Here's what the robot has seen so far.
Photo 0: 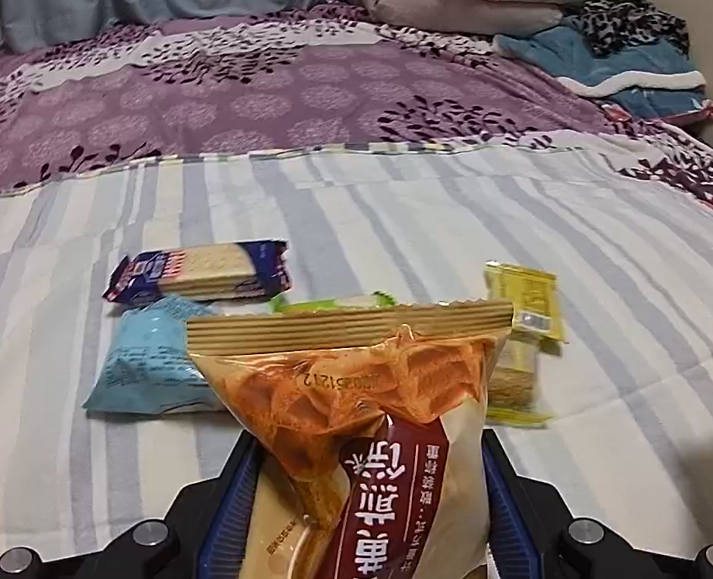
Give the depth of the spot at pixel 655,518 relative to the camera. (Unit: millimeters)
approx. 199 mm
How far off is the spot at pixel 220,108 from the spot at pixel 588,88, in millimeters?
approx. 847 mm
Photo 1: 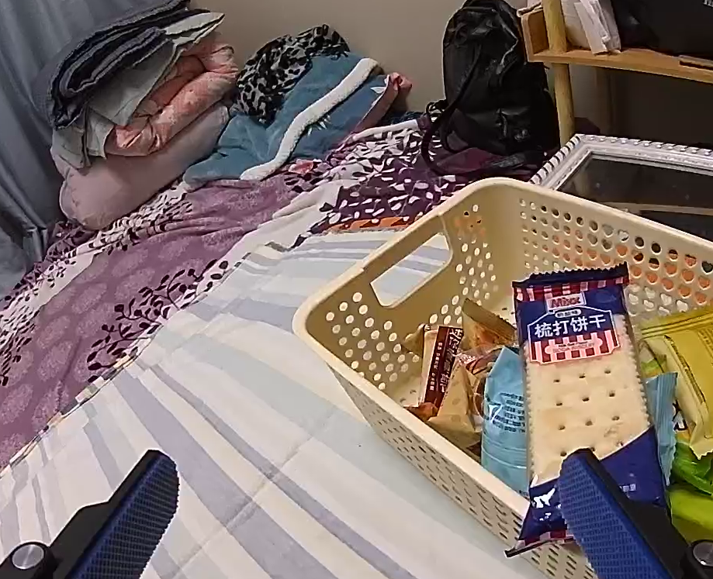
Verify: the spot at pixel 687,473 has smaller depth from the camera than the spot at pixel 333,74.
yes
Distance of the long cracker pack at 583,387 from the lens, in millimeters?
approx. 155 mm
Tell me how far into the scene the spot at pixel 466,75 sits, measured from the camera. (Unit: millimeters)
approx. 842 mm
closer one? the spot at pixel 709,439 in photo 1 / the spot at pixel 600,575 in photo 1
the spot at pixel 600,575 in photo 1
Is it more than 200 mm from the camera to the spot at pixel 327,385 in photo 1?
yes
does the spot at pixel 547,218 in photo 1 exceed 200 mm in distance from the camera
yes
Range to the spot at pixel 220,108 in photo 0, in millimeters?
approx. 700 mm
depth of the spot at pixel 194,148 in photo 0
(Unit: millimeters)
approx. 600 mm
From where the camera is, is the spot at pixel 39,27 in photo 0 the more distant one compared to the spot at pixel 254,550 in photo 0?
yes
